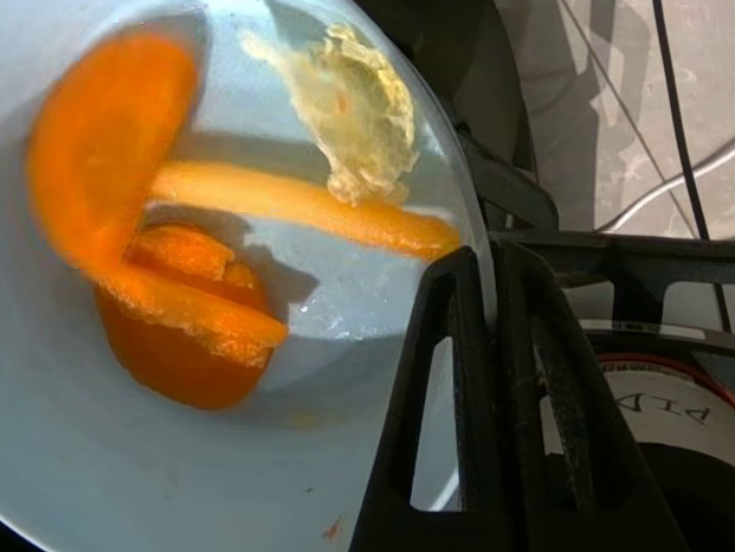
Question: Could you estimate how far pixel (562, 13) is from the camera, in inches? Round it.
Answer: 26 inches

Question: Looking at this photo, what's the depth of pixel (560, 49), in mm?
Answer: 684 millimetres

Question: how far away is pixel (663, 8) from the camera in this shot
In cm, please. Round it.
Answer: 63 centimetres

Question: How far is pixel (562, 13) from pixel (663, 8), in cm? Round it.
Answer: 8 centimetres

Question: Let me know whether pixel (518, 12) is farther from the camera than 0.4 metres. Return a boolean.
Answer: true

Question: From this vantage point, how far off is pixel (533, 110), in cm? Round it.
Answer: 75 centimetres

